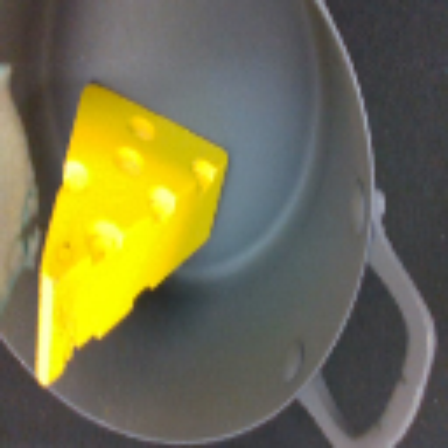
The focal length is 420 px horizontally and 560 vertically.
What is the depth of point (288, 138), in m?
0.16
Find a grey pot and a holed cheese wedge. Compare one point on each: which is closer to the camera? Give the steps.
Grey pot: at (306, 194), depth ≈ 16.4 cm
Holed cheese wedge: at (124, 229), depth ≈ 13.0 cm
Depths: 13.0 < 16.4
Closer to the camera: holed cheese wedge
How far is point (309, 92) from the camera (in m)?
0.15
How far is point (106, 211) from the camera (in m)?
0.13
